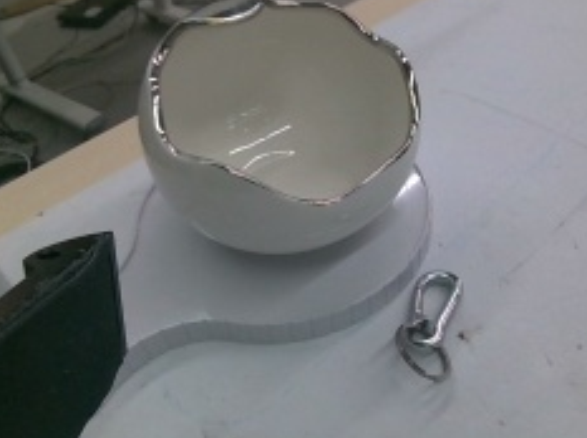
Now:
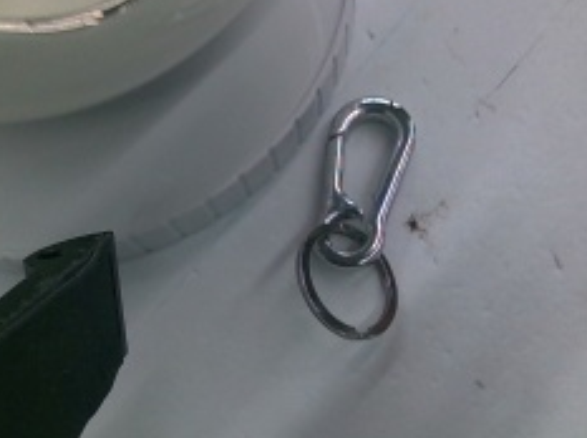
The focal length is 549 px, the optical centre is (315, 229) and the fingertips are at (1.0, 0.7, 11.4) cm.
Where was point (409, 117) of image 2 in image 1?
[459, 279]
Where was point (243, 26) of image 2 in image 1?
[371, 232]
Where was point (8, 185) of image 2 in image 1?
[241, 293]
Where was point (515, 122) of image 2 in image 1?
[521, 289]
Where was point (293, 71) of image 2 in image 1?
[397, 252]
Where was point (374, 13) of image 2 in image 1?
[441, 234]
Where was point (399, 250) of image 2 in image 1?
[453, 348]
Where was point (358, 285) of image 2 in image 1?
[429, 361]
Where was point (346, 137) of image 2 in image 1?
[424, 290]
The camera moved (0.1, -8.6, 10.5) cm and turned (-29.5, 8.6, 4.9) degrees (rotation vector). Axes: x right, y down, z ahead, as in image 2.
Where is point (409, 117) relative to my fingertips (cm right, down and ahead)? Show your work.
Match in image 1: (459, 279)
Lens distortion: small
Corrected for the turn = (459, 279) rotated by (29.5, -8.6, -4.9) degrees = (373, -26)
Shift in y = -26 - 117 = -143 px
Pixels from centre = -26 - 229 = -255 px
Depth = (focal length * move down - pixels from centre * move ahead) / shift = (549 * (-8.6) - (-255) * 10.5) / (-143) = (-4721.4 - (-2677.5)) / (-143) = -2043.9 / (-143) = 14.3 cm
Right of the camera = (x - centre x) * depth / focal length = (409 - 315) * 14.3 / 549 = 2.4 cm
Down from the camera = (y - centre y) * depth / focal length = (117 - 229) * 14.3 / 549 = -2.9 cm
Offset = (right, down, depth) - fingertips = (2.4, -2.9, 14.3) - (1.0, 0.7, 11.4) = (1.4, -3.6, 2.9) cm
Between the fingers? no
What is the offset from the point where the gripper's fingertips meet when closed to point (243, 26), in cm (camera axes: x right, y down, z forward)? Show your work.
Match in image 1: (371, 232)
Lens distortion: small
Corrected for the turn = (371, 232) rotated by (29.5, -8.6, -4.9) degrees = (275, -79)
Shift in y = -79 - 26 = -105 px
Pixels from centre = -79 - 229 = -308 px
Depth = (focal length * move down - pixels from centre * move ahead) / shift = (549 * (-8.6) - (-308) * 10.5) / (-105) = (-4721.4 - (-3234)) / (-105) = -1487.4 / (-105) = 14.2 cm
Right of the camera = (x - centre x) * depth / focal length = (243 - 315) * 14.2 / 549 = -1.9 cm
Down from the camera = (y - centre y) * depth / focal length = (26 - 229) * 14.2 / 549 = -5.3 cm
Offset = (right, down, depth) - fingertips = (-1.9, -5.3, 14.2) - (1.0, 0.7, 11.4) = (-2.9, -6.0, 2.8) cm
Between the fingers? no
